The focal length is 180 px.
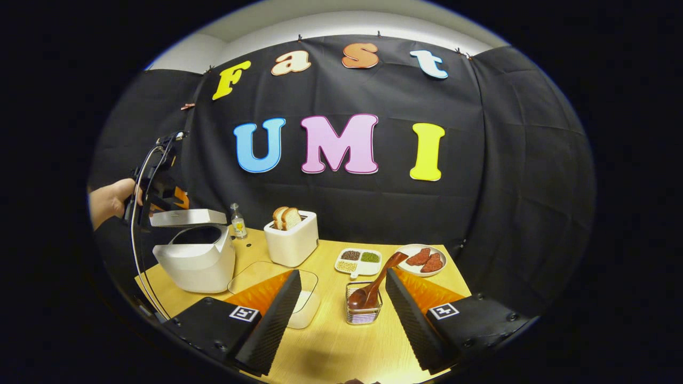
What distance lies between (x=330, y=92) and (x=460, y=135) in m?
0.71

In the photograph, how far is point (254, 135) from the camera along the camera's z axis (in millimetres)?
754

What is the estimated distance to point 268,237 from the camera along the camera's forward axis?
524mm

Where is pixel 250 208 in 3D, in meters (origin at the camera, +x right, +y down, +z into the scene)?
(-0.519, 0.077, 0.860)

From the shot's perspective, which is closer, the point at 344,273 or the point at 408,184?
the point at 344,273

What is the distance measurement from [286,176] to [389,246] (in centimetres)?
60.9

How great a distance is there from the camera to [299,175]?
0.80 meters

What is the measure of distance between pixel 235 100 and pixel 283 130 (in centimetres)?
40.8

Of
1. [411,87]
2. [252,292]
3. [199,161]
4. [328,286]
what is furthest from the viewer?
[199,161]

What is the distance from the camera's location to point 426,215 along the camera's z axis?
79.8 cm

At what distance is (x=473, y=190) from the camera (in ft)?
2.43

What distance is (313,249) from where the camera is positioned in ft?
2.16

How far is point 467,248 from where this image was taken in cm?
77.5

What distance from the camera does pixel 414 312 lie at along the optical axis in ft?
0.22

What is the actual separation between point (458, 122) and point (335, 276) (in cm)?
99.1

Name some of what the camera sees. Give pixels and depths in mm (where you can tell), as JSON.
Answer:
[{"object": "wire chopstick holder", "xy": [363, 313]}, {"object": "white rice cooker", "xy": [195, 262]}, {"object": "wooden spoon", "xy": [376, 280], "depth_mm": 334}, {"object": "toaster", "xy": [292, 242], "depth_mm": 523}, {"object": "small bottle", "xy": [237, 220], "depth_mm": 692}, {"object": "glass dish", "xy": [306, 298]}]

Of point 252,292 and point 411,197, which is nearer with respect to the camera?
point 252,292

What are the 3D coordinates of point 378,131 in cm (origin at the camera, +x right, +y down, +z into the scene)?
(16.4, -34.0, 72.5)
